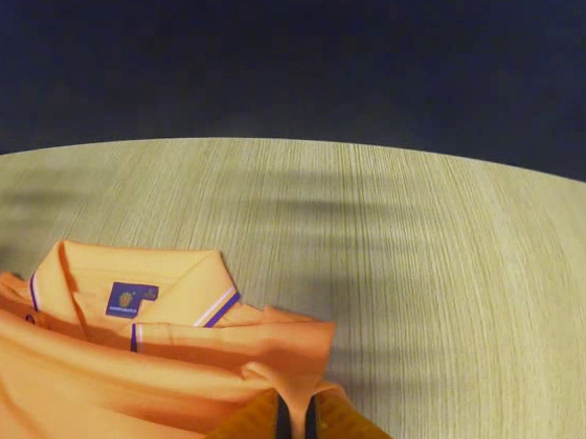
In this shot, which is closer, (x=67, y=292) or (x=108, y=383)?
(x=108, y=383)

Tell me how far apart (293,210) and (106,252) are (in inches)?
6.28

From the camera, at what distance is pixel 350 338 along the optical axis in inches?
8.07

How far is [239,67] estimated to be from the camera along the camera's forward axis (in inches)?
10.19

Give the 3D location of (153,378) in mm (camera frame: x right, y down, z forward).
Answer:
(-78, 98, 154)

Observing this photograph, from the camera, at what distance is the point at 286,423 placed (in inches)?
4.09

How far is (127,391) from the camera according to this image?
0.503 feet

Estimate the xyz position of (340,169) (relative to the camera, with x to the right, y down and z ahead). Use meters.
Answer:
(0.045, -0.054, 0.316)

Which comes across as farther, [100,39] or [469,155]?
[469,155]

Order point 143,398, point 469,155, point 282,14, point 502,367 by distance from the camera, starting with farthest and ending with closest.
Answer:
point 469,155
point 282,14
point 502,367
point 143,398

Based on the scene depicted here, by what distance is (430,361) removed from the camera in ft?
0.631

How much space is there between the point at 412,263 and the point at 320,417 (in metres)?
0.169

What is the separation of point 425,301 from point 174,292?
0.586 ft

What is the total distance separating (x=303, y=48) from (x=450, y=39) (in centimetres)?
11.6

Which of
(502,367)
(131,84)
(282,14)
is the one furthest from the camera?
(131,84)

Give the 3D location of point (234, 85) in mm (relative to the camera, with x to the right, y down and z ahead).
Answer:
(-51, -139, 278)

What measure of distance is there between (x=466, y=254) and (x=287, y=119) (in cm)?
21.7

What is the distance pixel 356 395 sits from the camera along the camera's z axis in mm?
178

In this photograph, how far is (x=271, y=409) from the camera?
0.114m

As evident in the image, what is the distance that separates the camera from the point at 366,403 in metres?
0.174

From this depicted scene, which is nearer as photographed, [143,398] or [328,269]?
[143,398]

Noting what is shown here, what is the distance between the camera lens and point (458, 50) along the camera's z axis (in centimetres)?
21.2

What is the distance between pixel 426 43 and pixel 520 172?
8.83 inches
